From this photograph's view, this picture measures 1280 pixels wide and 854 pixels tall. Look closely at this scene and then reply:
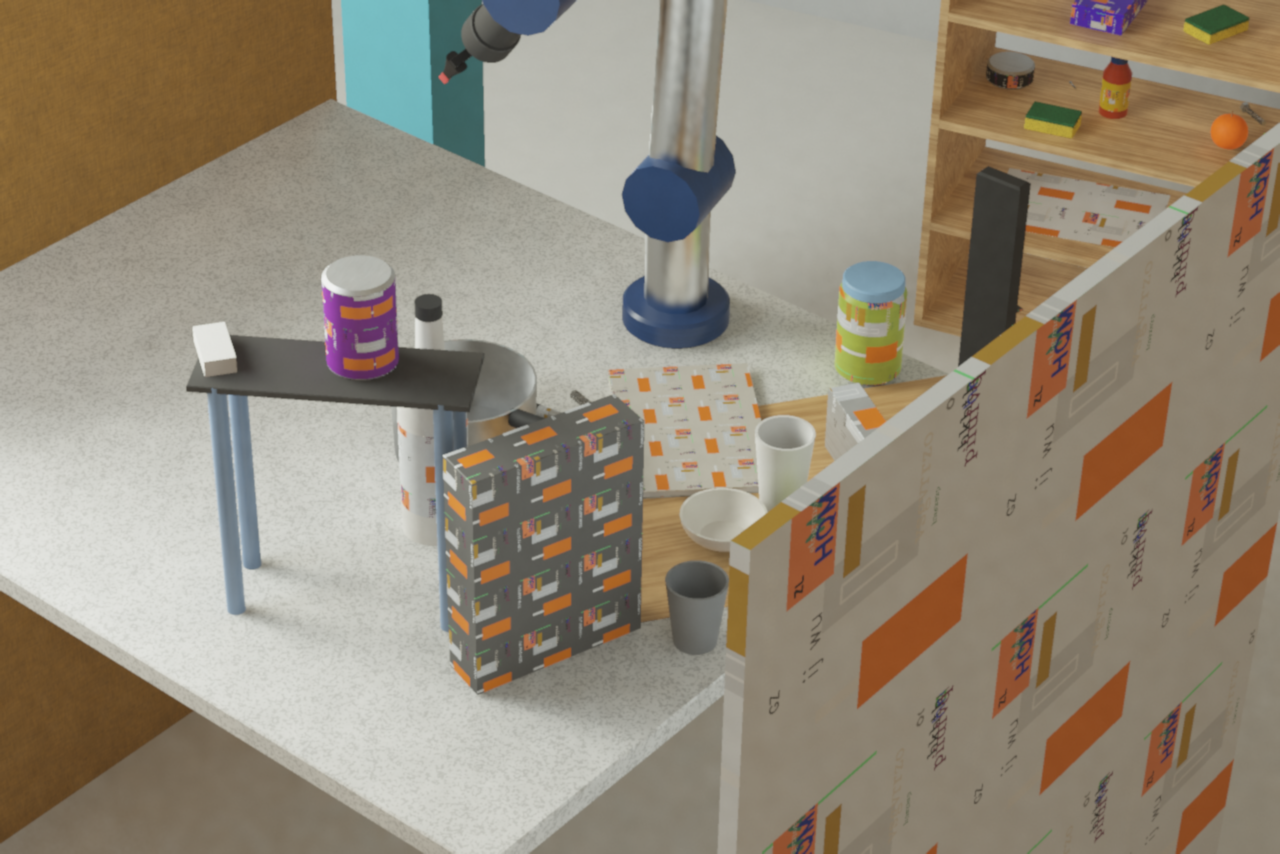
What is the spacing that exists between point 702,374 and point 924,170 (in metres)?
2.308

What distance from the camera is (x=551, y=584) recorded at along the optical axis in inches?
114.69

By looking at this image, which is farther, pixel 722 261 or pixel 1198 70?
pixel 722 261

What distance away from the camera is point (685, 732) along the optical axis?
4.243 metres

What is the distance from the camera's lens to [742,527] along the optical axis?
124.75 inches

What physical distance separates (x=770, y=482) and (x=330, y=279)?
59.7cm

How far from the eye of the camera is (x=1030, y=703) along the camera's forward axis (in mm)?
2837

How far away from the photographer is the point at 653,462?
3257 mm

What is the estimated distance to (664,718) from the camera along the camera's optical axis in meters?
2.912

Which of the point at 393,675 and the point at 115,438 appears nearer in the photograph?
the point at 393,675

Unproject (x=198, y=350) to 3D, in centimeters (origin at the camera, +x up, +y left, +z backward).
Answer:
(7.9, 45.5, -290.4)

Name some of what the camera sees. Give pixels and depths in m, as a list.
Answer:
- cup [696, 604]: 2.943 m
- box [544, 542]: 2.875 m

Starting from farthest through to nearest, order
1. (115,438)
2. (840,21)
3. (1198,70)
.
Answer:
(840,21)
(1198,70)
(115,438)

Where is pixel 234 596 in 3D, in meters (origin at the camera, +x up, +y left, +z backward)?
(-0.182, 0.436, -3.023)

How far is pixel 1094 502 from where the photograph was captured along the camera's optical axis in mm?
2766

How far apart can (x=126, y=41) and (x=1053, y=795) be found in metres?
1.540

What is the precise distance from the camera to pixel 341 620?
3.034 meters

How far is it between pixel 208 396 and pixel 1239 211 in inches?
41.42
